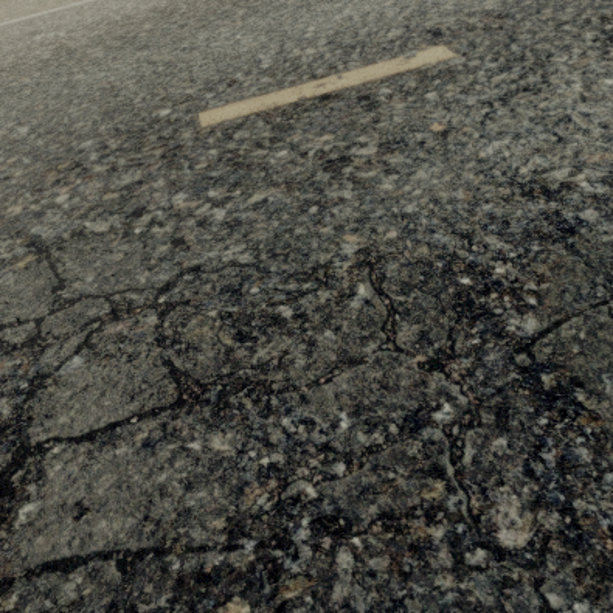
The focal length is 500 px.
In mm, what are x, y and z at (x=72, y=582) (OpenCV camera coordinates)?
(-642, 753, 1317)

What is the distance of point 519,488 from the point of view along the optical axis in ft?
4.47

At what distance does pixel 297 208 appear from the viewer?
2.19 m

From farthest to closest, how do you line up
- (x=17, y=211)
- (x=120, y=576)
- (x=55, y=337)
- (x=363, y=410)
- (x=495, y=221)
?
1. (x=17, y=211)
2. (x=495, y=221)
3. (x=55, y=337)
4. (x=363, y=410)
5. (x=120, y=576)

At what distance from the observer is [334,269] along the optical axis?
1.92 metres

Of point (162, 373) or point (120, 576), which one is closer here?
point (120, 576)

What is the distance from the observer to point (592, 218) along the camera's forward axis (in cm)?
194

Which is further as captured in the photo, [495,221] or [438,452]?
[495,221]

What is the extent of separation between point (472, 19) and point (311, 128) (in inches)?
57.3

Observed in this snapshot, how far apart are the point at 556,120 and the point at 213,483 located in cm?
218

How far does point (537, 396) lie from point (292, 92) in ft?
7.11

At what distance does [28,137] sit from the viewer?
9.81 feet

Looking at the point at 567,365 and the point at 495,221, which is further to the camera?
the point at 495,221

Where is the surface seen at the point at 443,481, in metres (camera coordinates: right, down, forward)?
(0.37, 0.48, 1.39)

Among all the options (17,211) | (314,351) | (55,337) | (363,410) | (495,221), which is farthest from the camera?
(17,211)

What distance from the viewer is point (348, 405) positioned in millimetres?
1561

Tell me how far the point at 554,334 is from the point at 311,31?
2.80m

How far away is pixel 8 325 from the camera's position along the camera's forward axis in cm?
194

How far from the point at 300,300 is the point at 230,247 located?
17.3 inches

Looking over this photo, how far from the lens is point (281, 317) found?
1806 millimetres

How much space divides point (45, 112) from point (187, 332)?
7.76 feet

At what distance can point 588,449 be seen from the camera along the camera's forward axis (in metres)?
1.41

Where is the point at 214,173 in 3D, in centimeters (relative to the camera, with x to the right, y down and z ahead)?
(-46, -67, 245)
